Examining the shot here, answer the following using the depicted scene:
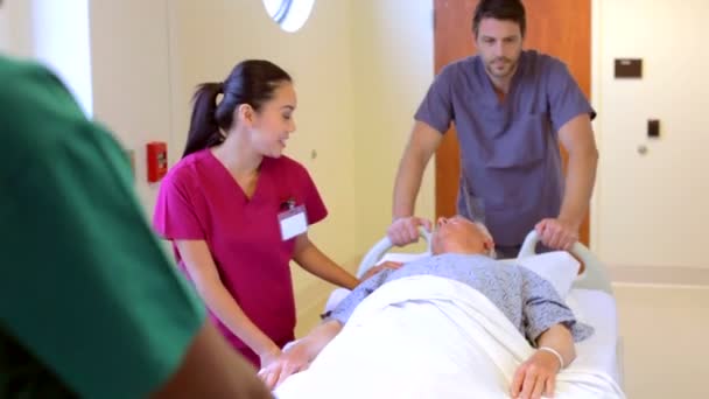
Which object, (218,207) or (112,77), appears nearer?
(218,207)

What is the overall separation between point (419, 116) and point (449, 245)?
69cm

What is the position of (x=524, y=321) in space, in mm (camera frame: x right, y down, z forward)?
(401, 288, 2168)

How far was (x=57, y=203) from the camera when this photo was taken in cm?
50

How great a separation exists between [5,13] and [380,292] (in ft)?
4.35

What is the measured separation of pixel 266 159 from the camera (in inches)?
92.2

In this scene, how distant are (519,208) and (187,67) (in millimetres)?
1285

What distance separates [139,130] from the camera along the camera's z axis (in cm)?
288

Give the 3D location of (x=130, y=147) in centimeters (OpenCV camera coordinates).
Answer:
(-70, -16, 284)

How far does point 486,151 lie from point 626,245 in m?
2.64

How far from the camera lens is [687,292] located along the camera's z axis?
16.8 ft

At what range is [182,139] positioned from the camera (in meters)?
3.15

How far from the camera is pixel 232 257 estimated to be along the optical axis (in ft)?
7.11

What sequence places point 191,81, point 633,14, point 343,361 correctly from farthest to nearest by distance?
point 633,14 → point 191,81 → point 343,361

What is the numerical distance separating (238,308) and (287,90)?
0.55 m

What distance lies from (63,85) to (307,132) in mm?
4057

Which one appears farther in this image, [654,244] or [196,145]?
[654,244]

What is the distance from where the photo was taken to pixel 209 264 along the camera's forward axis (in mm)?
2115

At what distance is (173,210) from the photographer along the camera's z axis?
211 centimetres

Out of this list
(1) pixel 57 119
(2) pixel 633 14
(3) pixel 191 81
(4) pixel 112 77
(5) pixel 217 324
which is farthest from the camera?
(2) pixel 633 14

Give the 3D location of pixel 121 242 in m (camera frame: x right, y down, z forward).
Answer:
(-0.13, 0.02, 0.53)

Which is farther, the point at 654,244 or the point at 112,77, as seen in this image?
the point at 654,244

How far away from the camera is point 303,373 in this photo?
1899 mm
